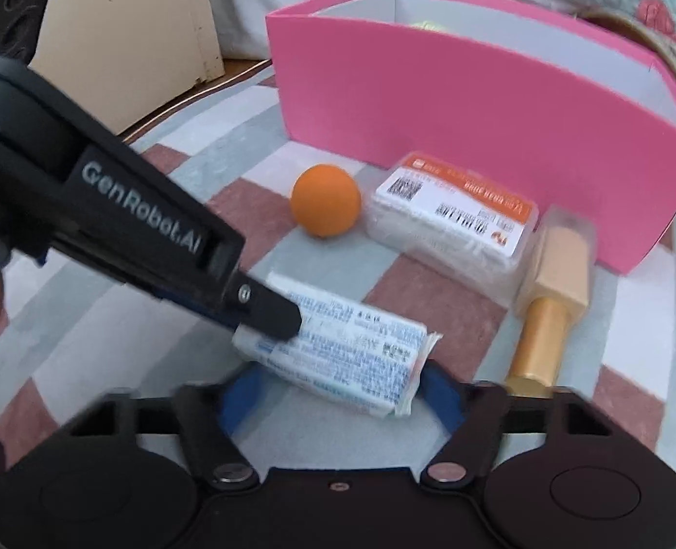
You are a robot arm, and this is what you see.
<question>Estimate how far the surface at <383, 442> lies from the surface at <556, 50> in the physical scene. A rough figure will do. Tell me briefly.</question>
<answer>I get 0.36 m.</answer>
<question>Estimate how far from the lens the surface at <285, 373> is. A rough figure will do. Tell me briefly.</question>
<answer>I'd estimate 0.15 m.</answer>
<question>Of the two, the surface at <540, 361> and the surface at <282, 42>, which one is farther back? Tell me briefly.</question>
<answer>The surface at <282, 42> is deeper.</answer>
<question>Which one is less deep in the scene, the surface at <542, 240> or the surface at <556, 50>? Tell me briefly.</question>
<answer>The surface at <542, 240> is in front.</answer>
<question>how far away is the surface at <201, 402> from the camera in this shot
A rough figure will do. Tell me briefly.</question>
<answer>About 0.08 m from the camera.</answer>
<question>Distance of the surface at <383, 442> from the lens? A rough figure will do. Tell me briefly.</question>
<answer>0.14 m.</answer>
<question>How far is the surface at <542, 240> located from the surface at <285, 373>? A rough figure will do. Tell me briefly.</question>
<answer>Estimated: 0.15 m.</answer>
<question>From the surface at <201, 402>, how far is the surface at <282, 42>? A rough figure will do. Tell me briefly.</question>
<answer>They're about 0.23 m apart.</answer>
